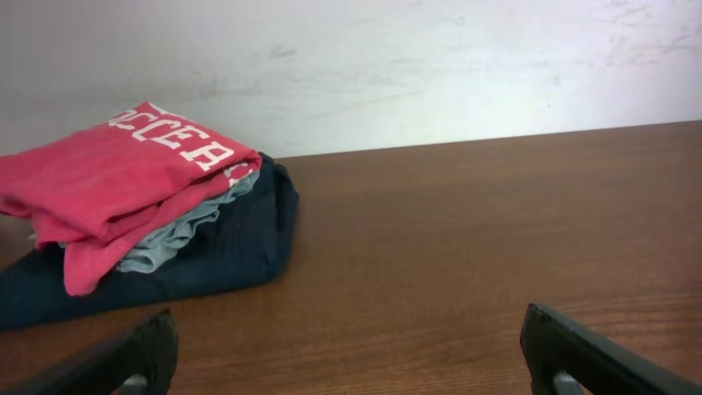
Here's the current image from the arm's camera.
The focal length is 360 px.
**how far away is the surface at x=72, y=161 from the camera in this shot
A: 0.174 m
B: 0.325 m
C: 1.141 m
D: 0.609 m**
B: 0.325 m

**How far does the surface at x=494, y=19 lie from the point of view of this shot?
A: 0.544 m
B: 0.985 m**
A: 0.544 m

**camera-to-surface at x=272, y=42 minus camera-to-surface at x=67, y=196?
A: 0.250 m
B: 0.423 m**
A: 0.250 m

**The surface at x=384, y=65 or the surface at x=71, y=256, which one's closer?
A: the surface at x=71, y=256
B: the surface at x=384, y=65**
A: the surface at x=71, y=256

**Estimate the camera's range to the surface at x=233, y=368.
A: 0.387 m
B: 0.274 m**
B: 0.274 m

